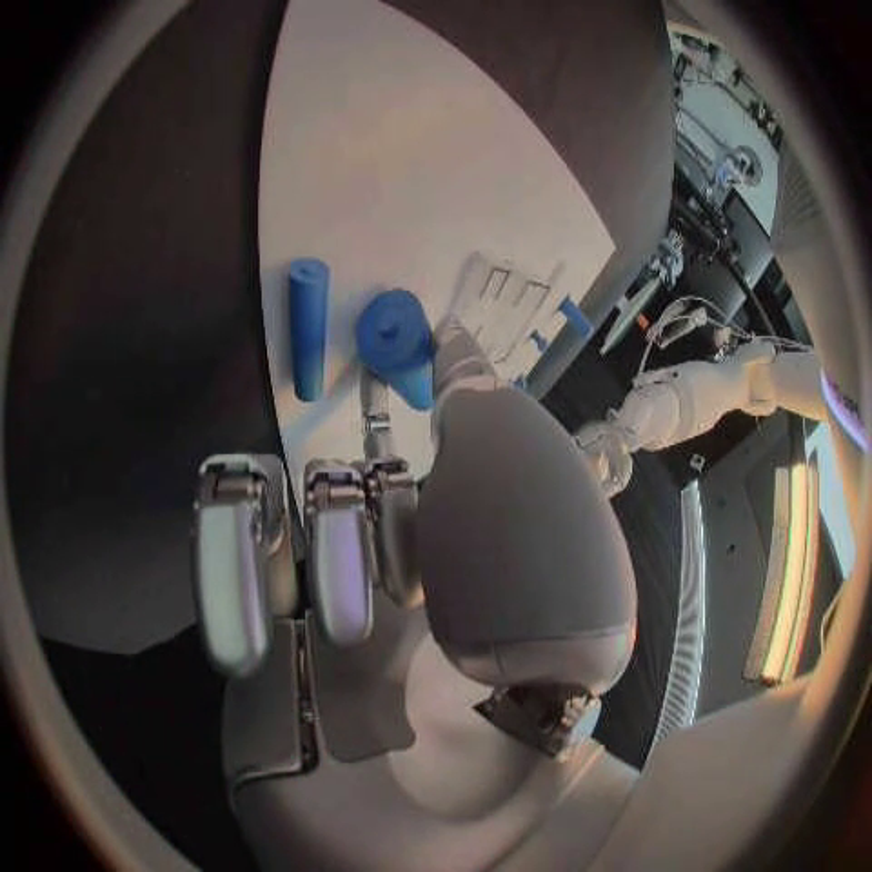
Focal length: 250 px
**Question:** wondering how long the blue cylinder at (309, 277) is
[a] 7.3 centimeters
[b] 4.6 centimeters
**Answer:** b

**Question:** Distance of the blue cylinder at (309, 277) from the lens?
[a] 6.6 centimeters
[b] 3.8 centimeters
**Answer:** a

